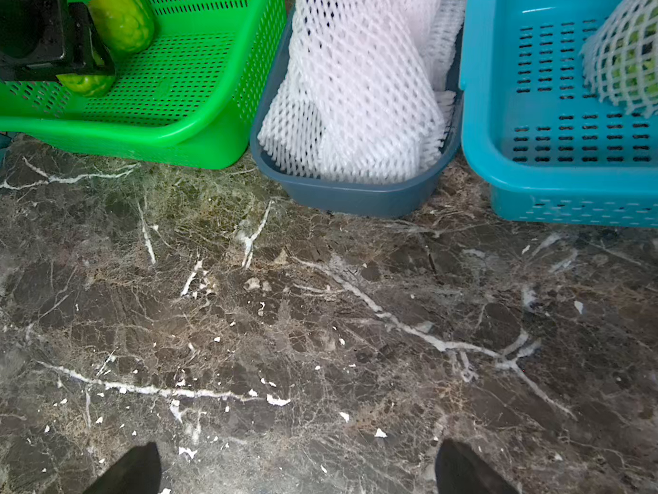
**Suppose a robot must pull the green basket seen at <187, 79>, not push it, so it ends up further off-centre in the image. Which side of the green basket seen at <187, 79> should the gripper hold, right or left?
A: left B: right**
A

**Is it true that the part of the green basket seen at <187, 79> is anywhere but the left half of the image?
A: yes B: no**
B

